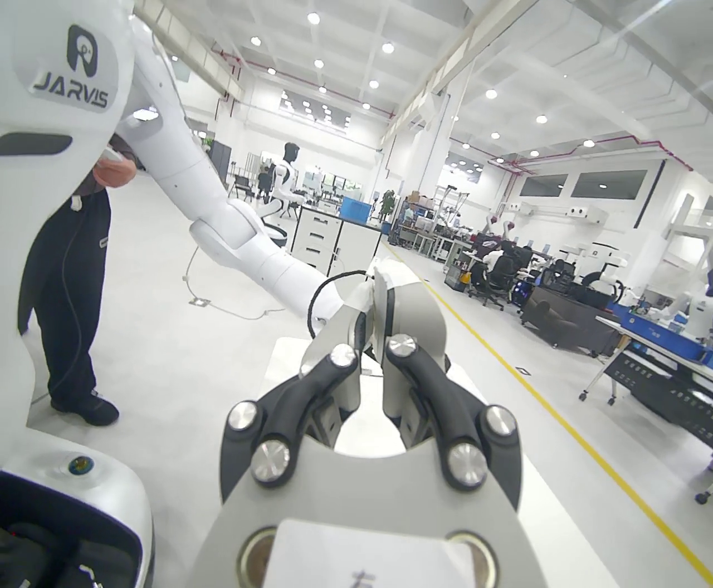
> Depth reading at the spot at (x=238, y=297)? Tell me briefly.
2.36 meters, roughly.
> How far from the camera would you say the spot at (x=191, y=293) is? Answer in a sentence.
That's 2.12 meters.
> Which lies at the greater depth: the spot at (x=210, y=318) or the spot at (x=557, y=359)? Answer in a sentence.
That would be the spot at (x=557, y=359).
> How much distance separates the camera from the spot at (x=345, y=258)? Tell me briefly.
Around 2.60 meters.
